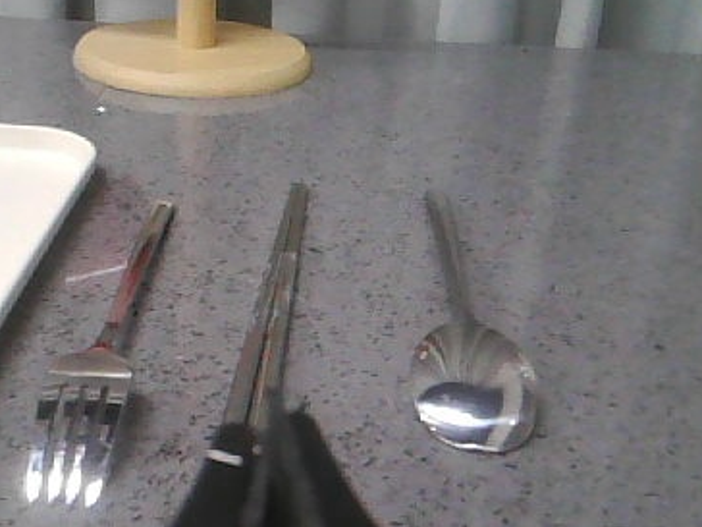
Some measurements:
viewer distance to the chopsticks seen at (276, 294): 33.2 centimetres
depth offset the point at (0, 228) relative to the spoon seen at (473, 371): 5.7 centimetres
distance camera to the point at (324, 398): 28.1 centimetres
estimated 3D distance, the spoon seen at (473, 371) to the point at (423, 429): 3.5 centimetres
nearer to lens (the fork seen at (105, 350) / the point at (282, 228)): the fork seen at (105, 350)
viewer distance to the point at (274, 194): 41.7 centimetres
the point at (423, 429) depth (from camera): 27.2 centimetres
